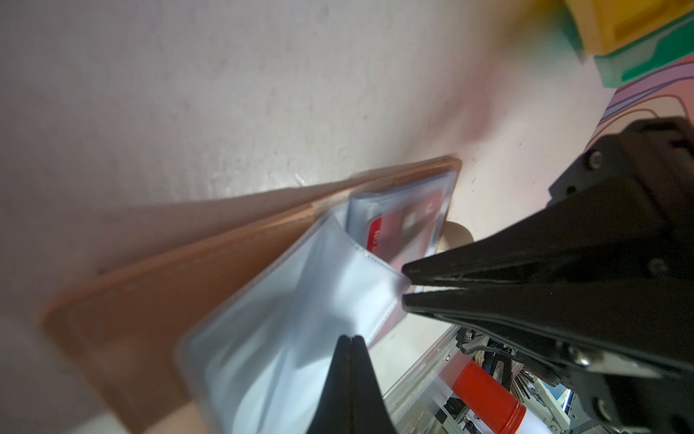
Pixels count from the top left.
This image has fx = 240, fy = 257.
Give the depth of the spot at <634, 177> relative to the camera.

I'd estimate 0.080 meters.

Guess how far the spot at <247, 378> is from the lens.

I'd estimate 0.088 meters.

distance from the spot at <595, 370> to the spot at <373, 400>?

It comes to 0.090 meters.

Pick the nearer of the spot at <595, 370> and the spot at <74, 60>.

The spot at <74, 60>, I think.

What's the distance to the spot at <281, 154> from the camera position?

Close to 0.066 meters.

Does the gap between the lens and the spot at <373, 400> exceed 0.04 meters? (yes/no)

yes

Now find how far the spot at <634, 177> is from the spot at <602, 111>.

About 0.532 meters apart.

